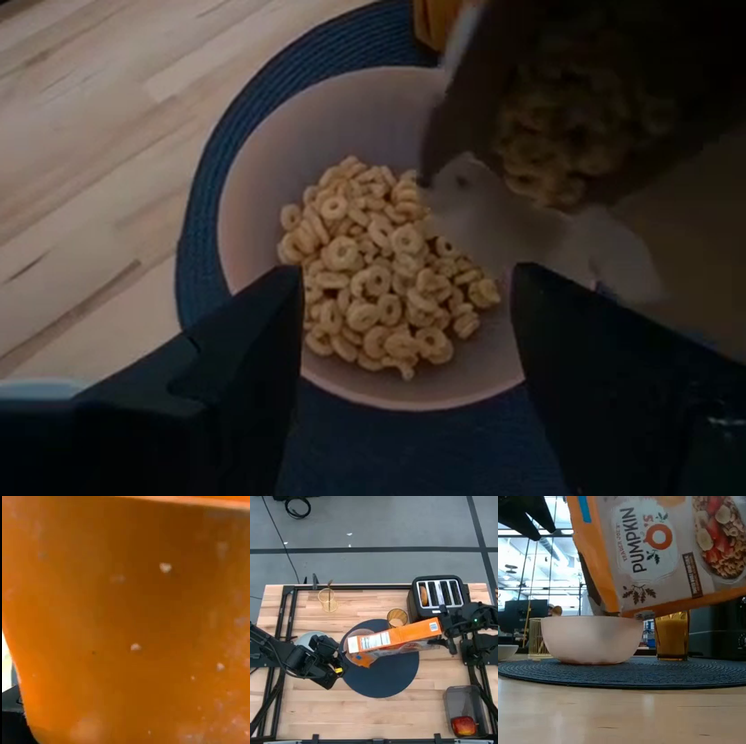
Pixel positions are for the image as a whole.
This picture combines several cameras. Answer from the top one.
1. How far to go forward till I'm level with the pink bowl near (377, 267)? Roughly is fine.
Roughly 16 cm ahead of the tips.
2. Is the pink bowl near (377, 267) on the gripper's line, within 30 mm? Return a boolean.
False
